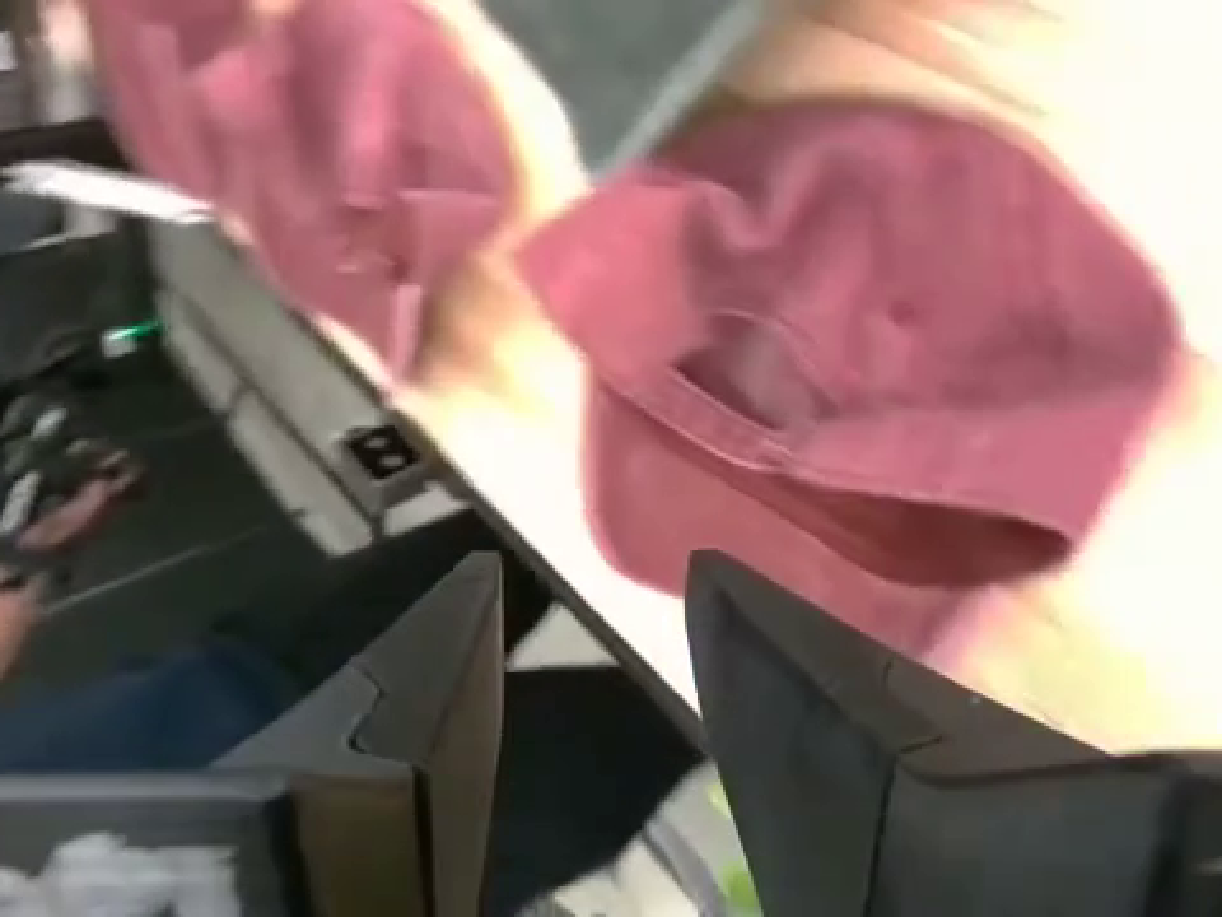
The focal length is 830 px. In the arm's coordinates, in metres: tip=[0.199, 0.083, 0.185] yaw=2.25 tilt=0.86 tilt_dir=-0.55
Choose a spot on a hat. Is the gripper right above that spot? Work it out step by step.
Hat: pixel (344, 103)
Where the gripper would land: (1119, 240)
Error right in the image ≈ -0.336 m
Error up in the image ≈ -0.017 m, after correcting for the viewing angle (in raw pixels, the point is above the landing spot)
Image right, in the arm's axes = (cos(yaw), sin(yaw)) = (cos(2.25), sin(2.25)) = (-0.628, 0.778)
Image up, in the arm's axes = (-sin(yaw), cos(yaw)) = (-0.778, -0.628)
Move = error right × image right + error up × image up = -0.336 × (-0.628, 0.778) + (-0.017) × (-0.778, -0.628) = (0.224, -0.251) m
Target = tip + move = (0.199, 0.083) + (0.224, -0.251) = (0.423, -0.168) m
Distance to move = √(0.224² + (-0.251)²) = 0.336 m
Lined up (within 0.02 m)? 0.336 ≥ 0.02, so no
